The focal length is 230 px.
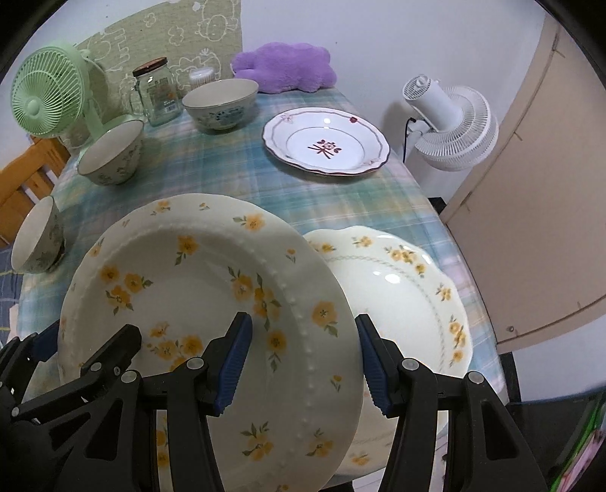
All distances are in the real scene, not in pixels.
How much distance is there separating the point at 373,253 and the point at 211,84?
1.264 ft

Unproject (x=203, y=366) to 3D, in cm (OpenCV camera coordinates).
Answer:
(-3.5, 3.8, 7.2)

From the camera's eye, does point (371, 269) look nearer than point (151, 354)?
No

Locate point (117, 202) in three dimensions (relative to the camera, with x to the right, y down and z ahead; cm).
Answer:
(-26.9, -8.2, 25.7)

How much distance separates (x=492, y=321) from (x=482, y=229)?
1.639ft

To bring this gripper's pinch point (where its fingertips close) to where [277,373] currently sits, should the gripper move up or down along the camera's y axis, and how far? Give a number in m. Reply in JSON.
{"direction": "down", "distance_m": 0.019}

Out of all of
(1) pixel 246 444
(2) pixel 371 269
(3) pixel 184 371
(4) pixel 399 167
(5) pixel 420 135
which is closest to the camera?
(3) pixel 184 371

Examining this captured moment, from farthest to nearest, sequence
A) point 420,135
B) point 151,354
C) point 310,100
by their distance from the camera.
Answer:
point 420,135 → point 310,100 → point 151,354

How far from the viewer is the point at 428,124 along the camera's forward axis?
470mm

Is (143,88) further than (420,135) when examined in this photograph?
No

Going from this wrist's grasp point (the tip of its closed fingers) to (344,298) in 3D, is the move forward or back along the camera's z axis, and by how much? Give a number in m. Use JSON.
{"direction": "back", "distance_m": 0.024}

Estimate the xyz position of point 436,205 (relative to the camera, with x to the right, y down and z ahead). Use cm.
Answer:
(80.3, -31.5, 119.4)

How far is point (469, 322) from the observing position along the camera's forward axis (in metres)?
0.205

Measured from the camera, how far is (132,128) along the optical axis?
25.4 cm

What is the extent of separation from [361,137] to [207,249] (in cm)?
29.8

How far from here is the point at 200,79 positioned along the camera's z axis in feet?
1.101

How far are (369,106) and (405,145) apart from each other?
0.173 m

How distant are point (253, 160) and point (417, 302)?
266 millimetres

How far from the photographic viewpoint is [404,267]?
0.659 feet

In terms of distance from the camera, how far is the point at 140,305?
0.414ft

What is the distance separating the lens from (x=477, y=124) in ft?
1.239

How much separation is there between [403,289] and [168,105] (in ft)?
1.621

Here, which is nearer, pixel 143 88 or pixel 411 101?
pixel 143 88

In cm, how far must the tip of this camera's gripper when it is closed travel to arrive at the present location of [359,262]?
9.6

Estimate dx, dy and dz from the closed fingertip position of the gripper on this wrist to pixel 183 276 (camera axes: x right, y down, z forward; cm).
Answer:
(-7.3, -2.5, 0.1)

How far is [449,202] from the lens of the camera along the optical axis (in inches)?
43.16

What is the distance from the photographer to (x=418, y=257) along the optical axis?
20.1 cm
